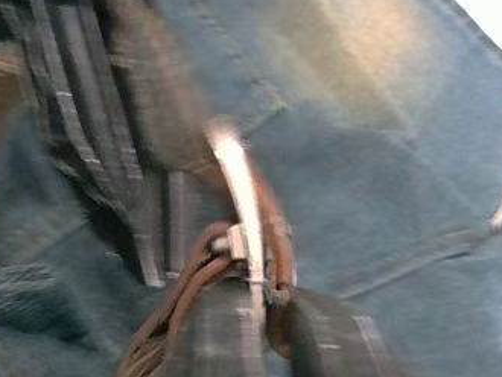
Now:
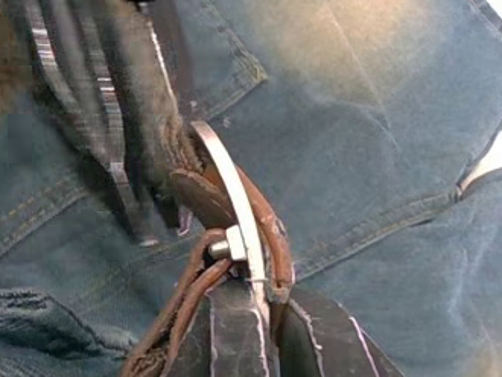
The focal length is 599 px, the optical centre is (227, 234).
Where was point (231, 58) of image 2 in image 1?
[249, 85]
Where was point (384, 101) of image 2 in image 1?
[407, 130]
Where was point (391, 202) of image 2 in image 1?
[425, 235]
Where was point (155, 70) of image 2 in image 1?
moved
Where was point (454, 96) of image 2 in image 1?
[474, 128]
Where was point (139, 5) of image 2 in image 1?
moved
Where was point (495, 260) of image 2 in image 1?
out of view
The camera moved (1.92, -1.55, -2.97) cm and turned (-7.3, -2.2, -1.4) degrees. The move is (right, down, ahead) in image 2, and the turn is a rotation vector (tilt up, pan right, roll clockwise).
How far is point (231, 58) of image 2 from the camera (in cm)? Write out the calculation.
Match in image 1: (249, 85)
Lens distortion: small
Corrected for the turn = (249, 85) rotated by (7.3, 2.2, 1.4) degrees = (278, 1)
Parallax in y = 1 - 58 = -57 px
Pixels from centre = 1 - 234 = -233 px
Depth = (focal length · move down - pixels from centre · move ahead) / parallax = (599 · (-1.55) - (-233) · (-2.97)) / (-57) = (-928.45 - 692.01) / (-57) = -1620.46 / (-57) = 28.4 cm
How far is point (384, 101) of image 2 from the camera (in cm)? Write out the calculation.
Match in image 1: (407, 130)
Lens distortion: small
Corrected for the turn = (407, 130) rotated by (7.3, 2.2, 1.4) degrees = (442, 52)
Parallax in x = 442 - 384 = 58 px
Pixels from centre = 442 - 227 = 215 px
Depth = (focal length · move right - pixels from centre · move ahead) / parallax = (599 · 1.92 - 215 · (-2.97)) / 58 = (1150.08 - (-638.55)) / 58 = 1788.63 / 58 = 30.8 cm
